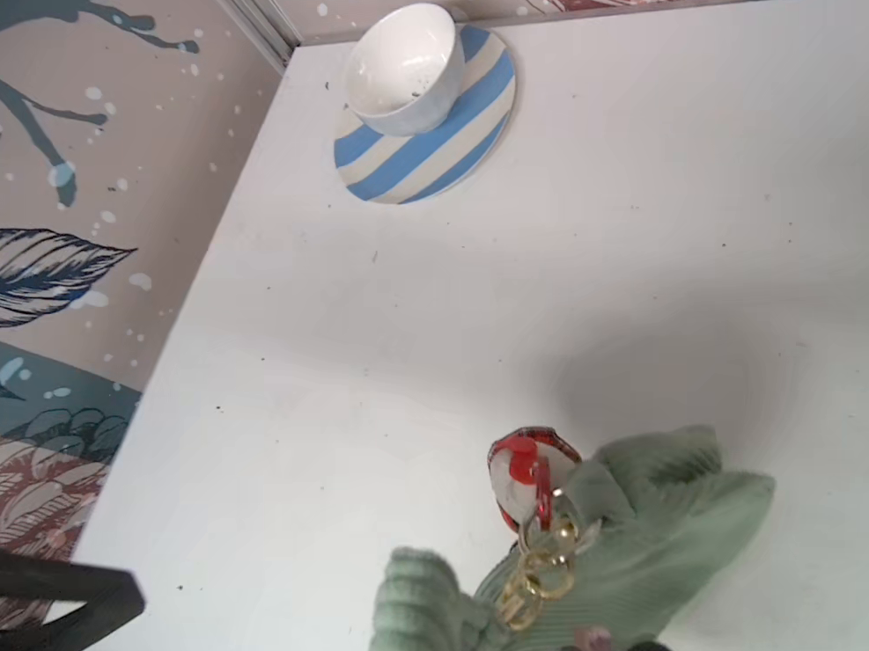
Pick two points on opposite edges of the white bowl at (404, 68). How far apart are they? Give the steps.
Physical size ≈ 12.0 cm
Edge pixels: (404, 7), (404, 136)
Size in pixels = 136 - 7 = 129 px
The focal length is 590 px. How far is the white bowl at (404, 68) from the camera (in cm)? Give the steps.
Distance = focal length * physical size / size in pixels = 590 * 12.0 / 129 = 54.9 cm
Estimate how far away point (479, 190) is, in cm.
53.8
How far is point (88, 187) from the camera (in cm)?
63.2
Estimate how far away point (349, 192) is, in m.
0.601
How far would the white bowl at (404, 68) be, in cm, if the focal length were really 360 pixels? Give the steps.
Distance = focal length * physical size / size in pixels = 360 * 12.0 / 129 = 33.5 cm
